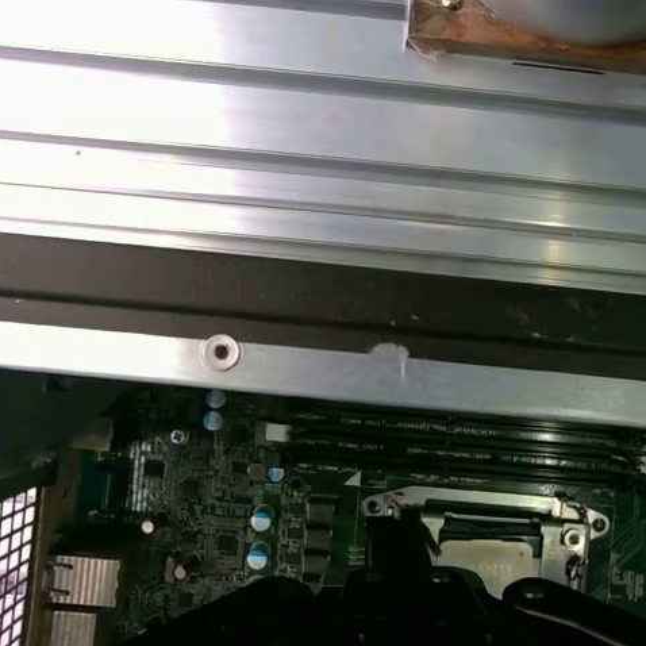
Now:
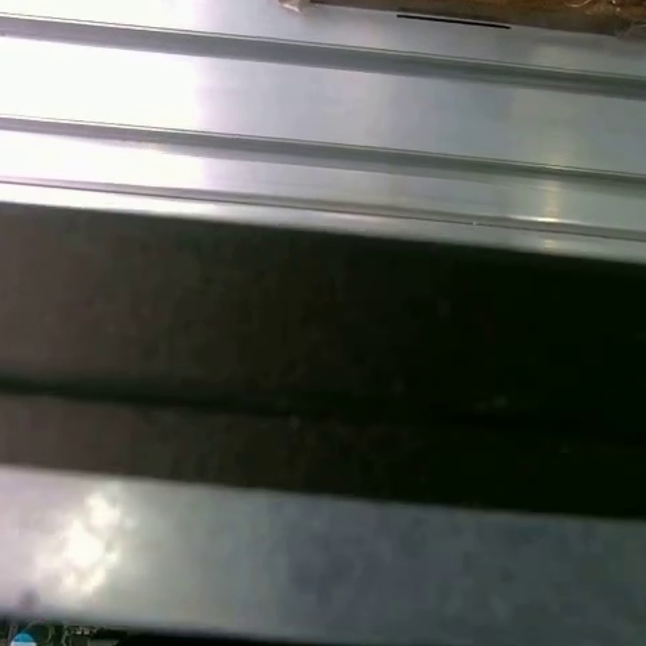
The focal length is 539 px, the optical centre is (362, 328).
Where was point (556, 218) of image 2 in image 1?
[636, 233]
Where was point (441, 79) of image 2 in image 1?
[544, 116]
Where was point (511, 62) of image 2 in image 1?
[602, 103]
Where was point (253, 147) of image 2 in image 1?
[389, 173]
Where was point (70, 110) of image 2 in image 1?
[238, 140]
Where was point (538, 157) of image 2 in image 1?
[623, 182]
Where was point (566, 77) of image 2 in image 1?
out of view
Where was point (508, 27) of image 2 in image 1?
[602, 73]
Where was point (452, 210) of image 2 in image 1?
[551, 226]
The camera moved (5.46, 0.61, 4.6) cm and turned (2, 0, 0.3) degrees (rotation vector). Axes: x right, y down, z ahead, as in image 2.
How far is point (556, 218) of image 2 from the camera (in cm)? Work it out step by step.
Same point in image 1: (636, 233)
Lens distortion: small
Corrected for the turn = (636, 233) rotated by (-2, 0, -0.3) degrees = (634, 251)
Disparity in x = 634 - 556 = 78 px
Pixels from centre = 634 - 362 = 272 px
Depth = (focal length · move right - pixels from centre · move ahead) / disparity = (539 · 5.46 - 272 · 4.6) / 78 = (2942.94 - 1251.2) / 78 = 1691.74 / 78 = 21.7 cm
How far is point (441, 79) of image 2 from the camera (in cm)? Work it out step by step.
Same point in image 1: (544, 116)
Lens distortion: small
Corrected for the turn = (544, 116) rotated by (-2, 0, -0.3) degrees = (541, 137)
Disparity in x = 541 - 441 = 100 px
Pixels from centre = 541 - 362 = 179 px
Depth = (focal length · move right - pixels from centre · move ahead) / disparity = (539 · 5.46 - 179 · 4.6) / 100 = (2942.94 - 823.4) / 100 = 2119.54 / 100 = 21.2 cm
